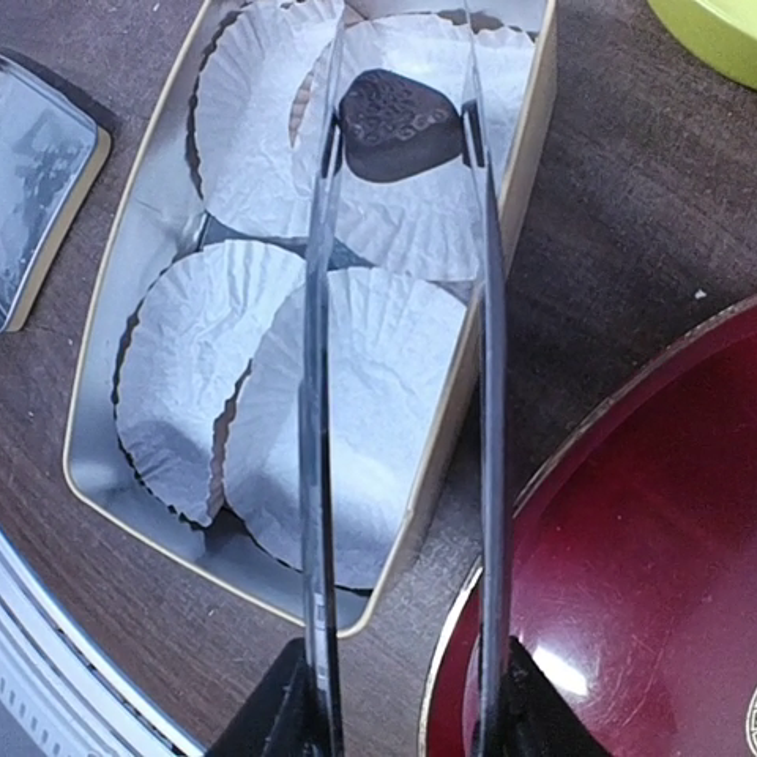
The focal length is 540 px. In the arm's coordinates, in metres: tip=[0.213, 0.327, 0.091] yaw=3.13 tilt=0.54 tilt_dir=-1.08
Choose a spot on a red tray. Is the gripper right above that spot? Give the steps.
Red tray: pixel (701, 600)
Where the gripper would land: (472, 552)
Gap right in the picture ≈ 0.077 m
Gap up in the picture ≈ -0.017 m
Picture right, in the arm's axes = (cos(yaw), sin(yaw)) = (cos(3.13), sin(3.13)) = (-1.000, 0.012)
Picture up, in the arm's axes = (-sin(yaw), cos(yaw)) = (-0.012, -1.000)
Move = gap right * picture right + gap up * picture up = 0.077 * (-1.000, 0.012) + (-0.017) * (-0.012, -1.000) = (-0.077, 0.018) m
Target = tip + move = (0.213, 0.327) + (-0.077, 0.018) = (0.136, 0.345) m
Length of the move = sqrt((-0.077)^2 + 0.018^2) = 0.079 m
Lined up (within 0.02 m)? 0.079 >= 0.02, so no
